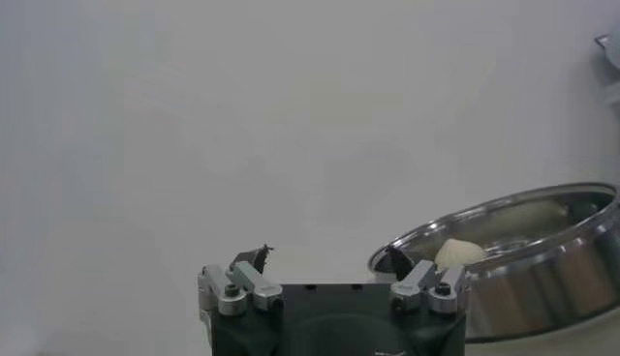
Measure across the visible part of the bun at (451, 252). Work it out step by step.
Physical size ≈ 6.4 cm
Endpoints: (435, 257), (479, 246)
Size in the image = sqrt((479 - 435)^2 + (257 - 246)^2) = 45 px
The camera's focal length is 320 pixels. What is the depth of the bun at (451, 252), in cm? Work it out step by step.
Distance from the camera = focal length * physical size / size in the image = 320 * 6.4 / 45 = 45.5 cm
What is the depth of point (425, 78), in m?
0.816
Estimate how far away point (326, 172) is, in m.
0.748
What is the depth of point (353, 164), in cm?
75.9
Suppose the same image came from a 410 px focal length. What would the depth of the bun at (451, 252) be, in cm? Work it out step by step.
Distance from the camera = focal length * physical size / size in the image = 410 * 6.4 / 45 = 58.3 cm
